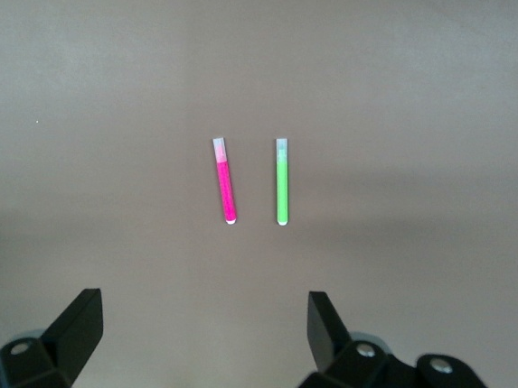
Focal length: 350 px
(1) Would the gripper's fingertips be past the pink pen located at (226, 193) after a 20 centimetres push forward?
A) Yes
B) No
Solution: B
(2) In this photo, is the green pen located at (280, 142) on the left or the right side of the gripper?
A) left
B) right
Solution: B
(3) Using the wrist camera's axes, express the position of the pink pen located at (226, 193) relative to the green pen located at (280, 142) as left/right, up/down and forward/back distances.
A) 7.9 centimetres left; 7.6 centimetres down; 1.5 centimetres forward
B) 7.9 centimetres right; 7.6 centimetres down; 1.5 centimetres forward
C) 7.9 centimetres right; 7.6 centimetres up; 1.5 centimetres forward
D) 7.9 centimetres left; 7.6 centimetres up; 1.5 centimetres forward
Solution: A
